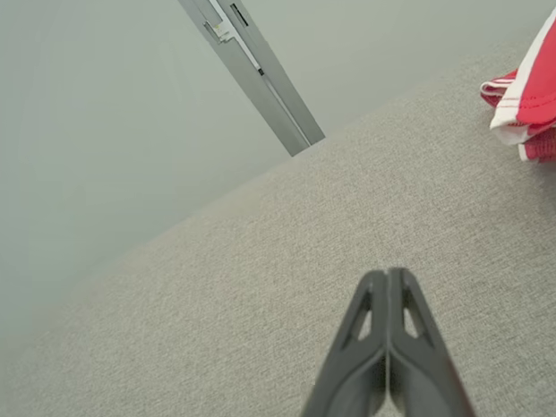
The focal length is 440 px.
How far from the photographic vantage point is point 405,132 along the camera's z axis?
0.359 m

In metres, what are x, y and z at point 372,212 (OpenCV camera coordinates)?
(0.064, 0.002, 0.297)

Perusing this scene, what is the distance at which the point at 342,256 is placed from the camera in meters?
0.281

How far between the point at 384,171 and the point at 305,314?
0.131 metres

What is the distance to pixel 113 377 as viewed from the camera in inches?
13.23

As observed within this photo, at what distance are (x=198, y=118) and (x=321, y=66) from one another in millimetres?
215

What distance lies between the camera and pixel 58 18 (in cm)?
68.5

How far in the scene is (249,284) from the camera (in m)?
0.319

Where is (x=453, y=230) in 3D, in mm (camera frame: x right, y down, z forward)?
(100, 12, 241)

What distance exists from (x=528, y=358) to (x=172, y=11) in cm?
66.7

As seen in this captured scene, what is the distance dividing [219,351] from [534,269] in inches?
7.62

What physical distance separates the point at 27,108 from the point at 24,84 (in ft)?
0.124

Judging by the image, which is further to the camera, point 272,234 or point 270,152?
point 270,152

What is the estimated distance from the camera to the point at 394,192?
0.301 metres

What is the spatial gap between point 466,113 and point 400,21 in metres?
0.407

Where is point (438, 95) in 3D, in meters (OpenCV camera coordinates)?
(0.139, -0.100, 0.376)

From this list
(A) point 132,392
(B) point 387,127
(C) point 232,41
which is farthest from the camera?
(C) point 232,41

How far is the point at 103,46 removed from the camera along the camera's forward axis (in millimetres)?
707

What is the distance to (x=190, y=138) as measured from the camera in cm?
78.0

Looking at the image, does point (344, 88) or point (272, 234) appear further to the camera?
point (344, 88)

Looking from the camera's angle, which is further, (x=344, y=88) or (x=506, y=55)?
(x=344, y=88)

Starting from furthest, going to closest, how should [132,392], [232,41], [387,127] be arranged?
1. [232,41]
2. [387,127]
3. [132,392]

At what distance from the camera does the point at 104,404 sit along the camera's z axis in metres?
0.317
